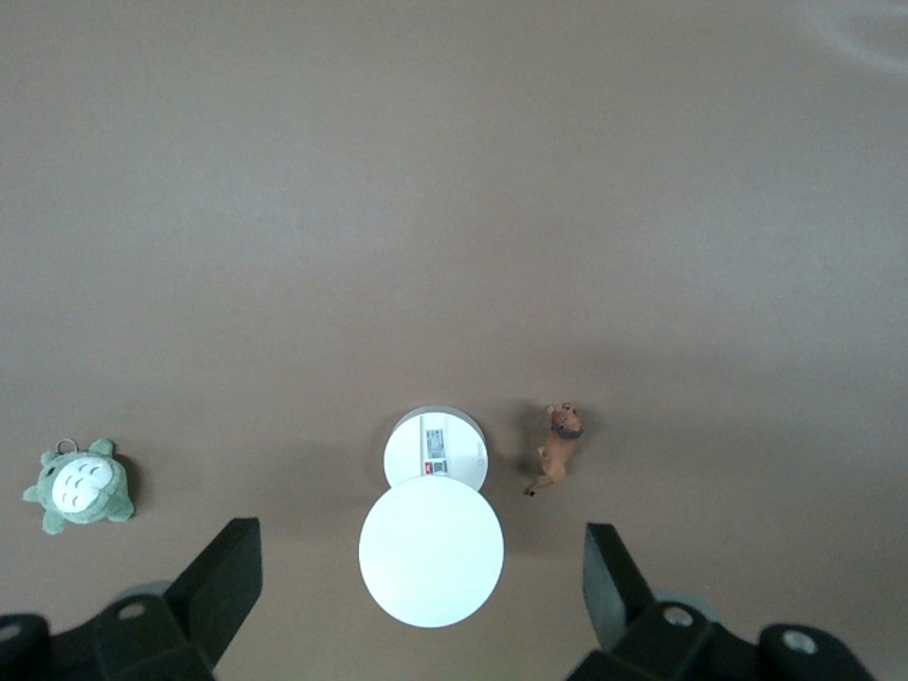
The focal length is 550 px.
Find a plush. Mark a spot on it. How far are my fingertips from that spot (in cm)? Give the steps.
Where the fingertips would meet: pixel (423, 554), depth ≈ 16.4 cm
Plush: pixel (80, 488), depth ≈ 59.7 cm
Ahead = object depth - fingertip depth = 59.7 - 16.4 = 43.3 cm
Right of the fingertips ≈ -40.4 cm
Down from the fingertips ≈ 9.4 cm
Distance = √(ahead² + right² + down²) = √(43.3² + (-40.4)² + 9.4²) = 60.0 cm
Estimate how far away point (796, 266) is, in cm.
62.8
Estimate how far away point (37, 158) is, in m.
0.611
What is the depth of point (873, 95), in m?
0.603
